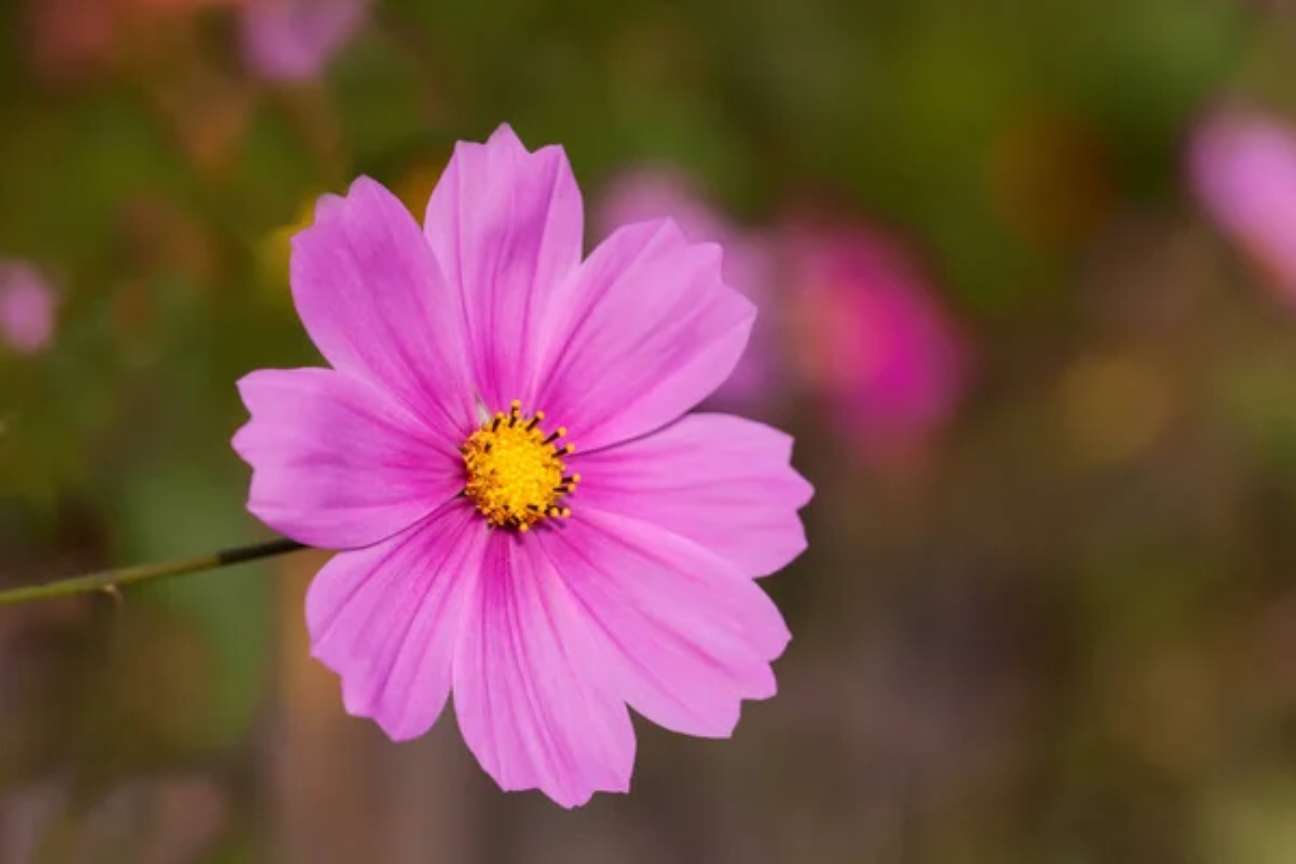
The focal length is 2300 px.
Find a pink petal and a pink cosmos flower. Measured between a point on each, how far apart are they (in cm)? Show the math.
Pink petal: pixel (506, 251), depth ≈ 25.2 cm
Pink cosmos flower: pixel (525, 476), depth ≈ 26.0 cm
Offset across the image ≈ 2.5 cm
Depth offset = 26.0 - 25.2 = 0.8 cm
Distance = √(offset across the image² + depth offset²) = √(2.5² + 0.8²) = 2.6 cm
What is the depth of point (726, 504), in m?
0.257
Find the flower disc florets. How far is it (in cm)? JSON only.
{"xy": [517, 469], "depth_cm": 26.0}
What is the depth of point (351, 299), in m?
0.239
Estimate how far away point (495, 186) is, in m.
0.250
